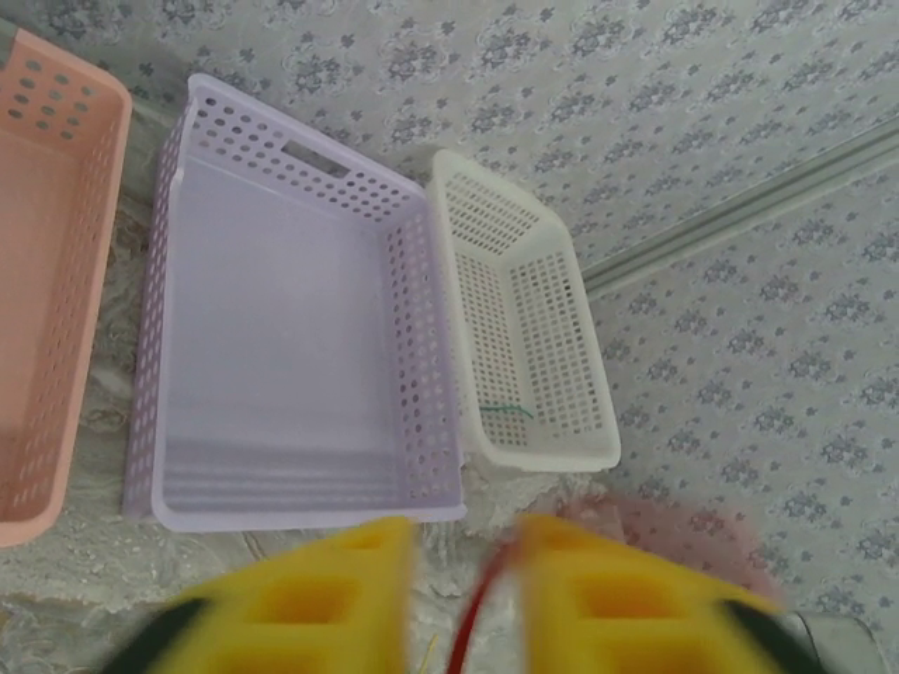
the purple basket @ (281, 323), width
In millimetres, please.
approx. 254 mm
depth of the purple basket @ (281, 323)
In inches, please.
approx. 19.4 in
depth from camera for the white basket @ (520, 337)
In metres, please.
approx. 0.753 m
